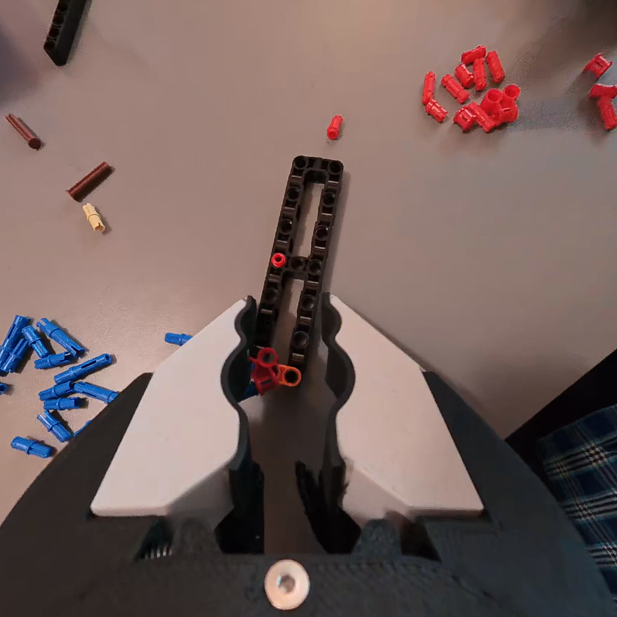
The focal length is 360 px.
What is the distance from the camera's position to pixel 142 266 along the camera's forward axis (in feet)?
0.54

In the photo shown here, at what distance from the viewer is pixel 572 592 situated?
0.05 metres

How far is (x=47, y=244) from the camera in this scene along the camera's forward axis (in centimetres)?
16.8

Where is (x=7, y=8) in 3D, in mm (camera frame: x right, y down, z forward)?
(-170, -166, 206)

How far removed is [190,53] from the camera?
196mm

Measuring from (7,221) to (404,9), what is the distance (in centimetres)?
22.7

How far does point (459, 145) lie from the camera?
179 mm

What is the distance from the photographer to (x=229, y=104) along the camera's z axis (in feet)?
0.61

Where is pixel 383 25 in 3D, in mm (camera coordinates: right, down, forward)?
(37, -142, 198)

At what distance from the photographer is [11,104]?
0.621 ft

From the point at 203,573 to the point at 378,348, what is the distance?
0.07 m

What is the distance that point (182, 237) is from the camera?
0.552 feet

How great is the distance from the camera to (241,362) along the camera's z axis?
0.335 feet

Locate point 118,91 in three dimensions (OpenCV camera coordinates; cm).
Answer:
(-10.0, -11.1, 19.0)

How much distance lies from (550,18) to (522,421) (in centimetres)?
19.7
